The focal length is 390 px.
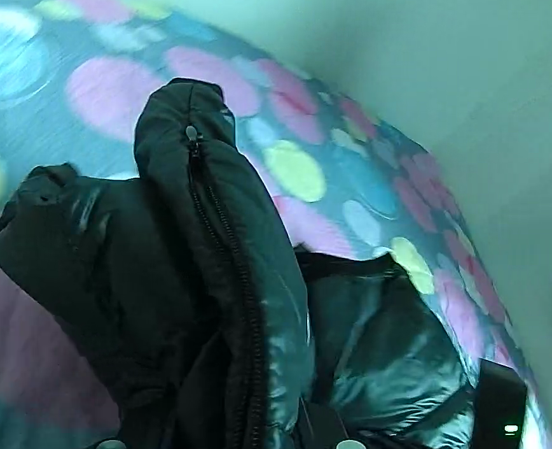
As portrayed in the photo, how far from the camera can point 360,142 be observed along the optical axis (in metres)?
0.771

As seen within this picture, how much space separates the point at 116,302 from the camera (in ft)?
0.381

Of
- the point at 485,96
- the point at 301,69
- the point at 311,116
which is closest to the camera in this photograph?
the point at 311,116

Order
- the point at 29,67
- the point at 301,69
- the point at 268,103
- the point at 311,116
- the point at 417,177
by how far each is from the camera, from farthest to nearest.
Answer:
the point at 417,177 > the point at 301,69 > the point at 311,116 > the point at 268,103 > the point at 29,67

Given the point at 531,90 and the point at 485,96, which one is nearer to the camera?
the point at 531,90

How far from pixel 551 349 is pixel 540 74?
30.38 inches

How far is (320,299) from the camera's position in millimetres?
308

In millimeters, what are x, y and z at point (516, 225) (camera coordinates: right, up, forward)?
(657, 21, 928)

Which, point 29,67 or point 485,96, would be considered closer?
point 29,67

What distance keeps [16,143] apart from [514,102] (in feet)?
3.951

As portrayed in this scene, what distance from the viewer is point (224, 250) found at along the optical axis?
0.351ft

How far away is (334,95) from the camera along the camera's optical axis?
0.846 metres

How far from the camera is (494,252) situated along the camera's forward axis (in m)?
0.962

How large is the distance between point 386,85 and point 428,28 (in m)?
0.191

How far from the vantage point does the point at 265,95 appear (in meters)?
0.607

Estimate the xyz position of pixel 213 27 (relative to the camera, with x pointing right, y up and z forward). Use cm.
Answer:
(-10.7, 37.4, 67.0)

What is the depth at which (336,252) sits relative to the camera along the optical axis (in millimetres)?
464

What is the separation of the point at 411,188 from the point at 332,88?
286 mm

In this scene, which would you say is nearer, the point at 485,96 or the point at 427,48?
the point at 427,48

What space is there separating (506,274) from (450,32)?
0.633m

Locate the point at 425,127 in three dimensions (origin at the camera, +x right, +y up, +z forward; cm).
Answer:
(44.2, 29.6, 108.4)

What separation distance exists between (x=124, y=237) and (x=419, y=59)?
0.967 metres

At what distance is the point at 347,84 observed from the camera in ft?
2.932
